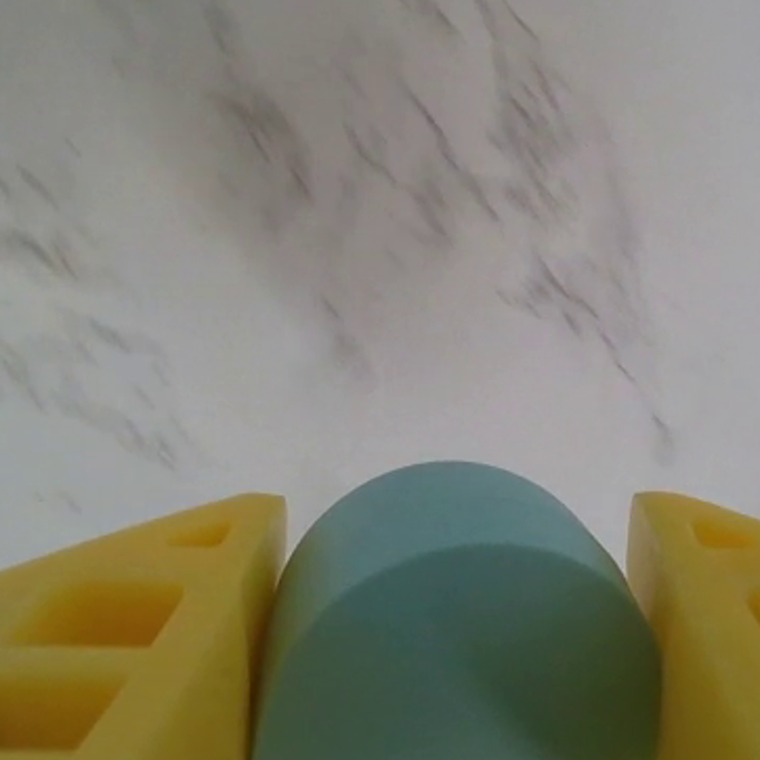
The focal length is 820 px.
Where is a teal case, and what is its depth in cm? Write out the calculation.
Location: (452, 641)
Edges: (271, 624), (645, 624)
Span in pixels = 645 - 271 = 374 px
Real span ≈ 3.4 cm
Depth = focal length * real span / span in pixels = 820 * 3.4 / 374 = 7.5 cm
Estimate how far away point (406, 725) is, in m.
0.071
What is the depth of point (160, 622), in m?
0.067
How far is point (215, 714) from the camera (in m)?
0.061
